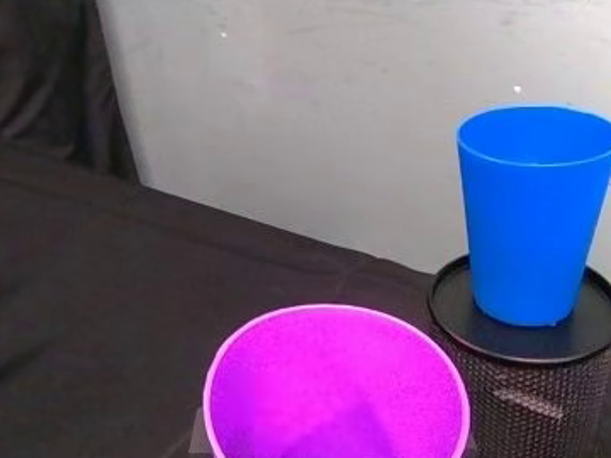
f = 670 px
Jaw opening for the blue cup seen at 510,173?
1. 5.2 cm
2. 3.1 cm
1
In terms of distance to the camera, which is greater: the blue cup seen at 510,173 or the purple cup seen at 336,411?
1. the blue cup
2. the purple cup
1
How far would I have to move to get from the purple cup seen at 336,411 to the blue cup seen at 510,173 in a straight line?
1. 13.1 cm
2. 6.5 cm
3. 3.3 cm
1
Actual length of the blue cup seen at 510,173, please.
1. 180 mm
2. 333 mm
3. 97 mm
3
